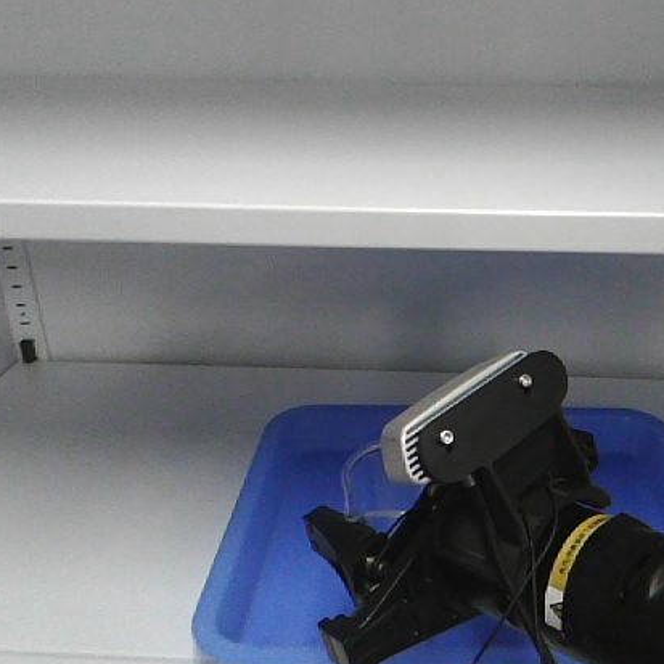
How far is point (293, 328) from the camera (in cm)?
80.7
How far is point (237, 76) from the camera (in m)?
0.70
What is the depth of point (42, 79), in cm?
70.7
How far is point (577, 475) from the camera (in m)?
0.33
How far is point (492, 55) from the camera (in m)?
0.68
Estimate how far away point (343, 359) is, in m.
0.82
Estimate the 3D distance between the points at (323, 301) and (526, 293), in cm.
20.2
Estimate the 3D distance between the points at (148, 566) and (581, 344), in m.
0.45
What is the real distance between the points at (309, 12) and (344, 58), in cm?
4.7
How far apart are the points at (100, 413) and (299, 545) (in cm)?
28.2
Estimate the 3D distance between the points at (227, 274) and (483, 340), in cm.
26.2
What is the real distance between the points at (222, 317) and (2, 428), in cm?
22.0
